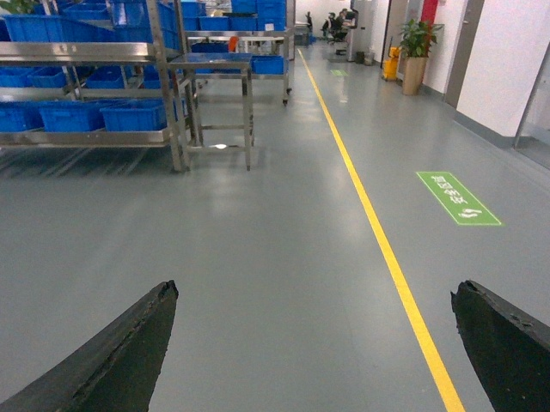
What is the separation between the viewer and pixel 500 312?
0.280 feet

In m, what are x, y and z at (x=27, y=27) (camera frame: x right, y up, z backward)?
(-1.507, 1.113, -2.045)

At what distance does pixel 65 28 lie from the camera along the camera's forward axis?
2.086 metres

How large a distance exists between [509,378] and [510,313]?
0.015 meters

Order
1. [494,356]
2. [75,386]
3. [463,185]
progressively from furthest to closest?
[463,185] → [494,356] → [75,386]

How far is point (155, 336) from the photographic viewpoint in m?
0.085

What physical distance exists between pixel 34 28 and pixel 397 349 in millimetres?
2607

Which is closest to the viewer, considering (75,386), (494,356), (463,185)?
(75,386)

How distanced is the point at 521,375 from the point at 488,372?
1.0 cm

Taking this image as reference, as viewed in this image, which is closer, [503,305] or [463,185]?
[503,305]

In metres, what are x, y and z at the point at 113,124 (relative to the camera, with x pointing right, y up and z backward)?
(-1.137, 0.605, -2.319)

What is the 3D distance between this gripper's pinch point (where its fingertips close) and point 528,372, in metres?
0.053

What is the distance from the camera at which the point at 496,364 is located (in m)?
0.083

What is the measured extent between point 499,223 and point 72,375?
237.5cm

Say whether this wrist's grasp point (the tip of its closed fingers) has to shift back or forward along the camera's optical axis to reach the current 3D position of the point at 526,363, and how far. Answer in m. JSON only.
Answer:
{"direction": "back", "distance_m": 0.026}

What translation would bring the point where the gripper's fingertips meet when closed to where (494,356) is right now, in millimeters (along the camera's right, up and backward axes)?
(43, -12, 17)

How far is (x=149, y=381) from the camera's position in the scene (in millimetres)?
85

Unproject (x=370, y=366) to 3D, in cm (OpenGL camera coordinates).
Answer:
(31.5, -53.5, -120.4)

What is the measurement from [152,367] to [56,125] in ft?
9.153

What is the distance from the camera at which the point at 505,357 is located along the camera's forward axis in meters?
0.081

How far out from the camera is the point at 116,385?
0.070 m

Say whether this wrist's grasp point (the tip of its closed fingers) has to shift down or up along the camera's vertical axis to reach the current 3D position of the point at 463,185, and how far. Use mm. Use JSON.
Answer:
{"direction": "up", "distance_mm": 227}

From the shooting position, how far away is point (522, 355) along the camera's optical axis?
0.076 m

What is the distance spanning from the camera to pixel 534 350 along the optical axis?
7.3cm

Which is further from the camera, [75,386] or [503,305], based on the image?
[503,305]
